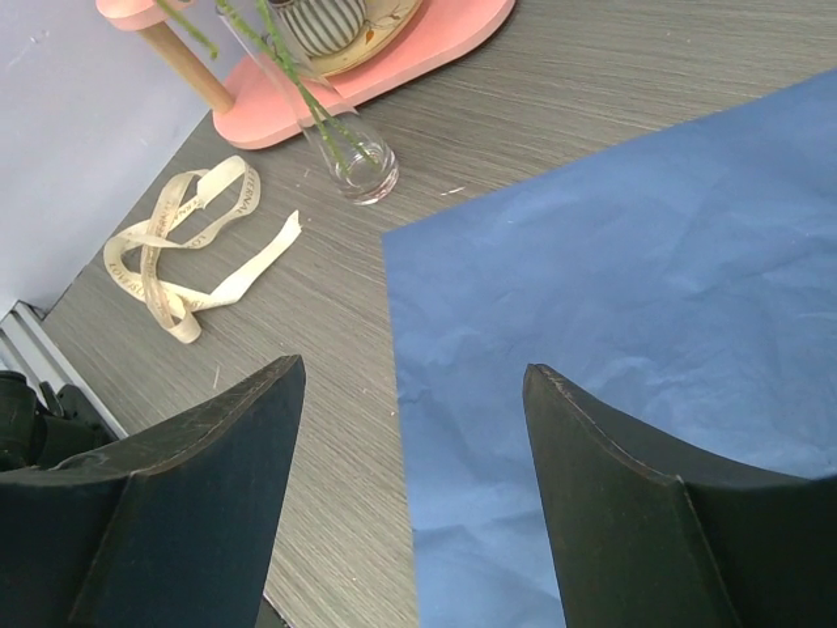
Projected onto the approach axis, the distance from the fingertips to the blue paper at pixel 661,268 comes to nineteen centimetres.
The horizontal offset in the image from the tool tip to the blue paper at pixel 661,268 is eighteen centimetres to the right.
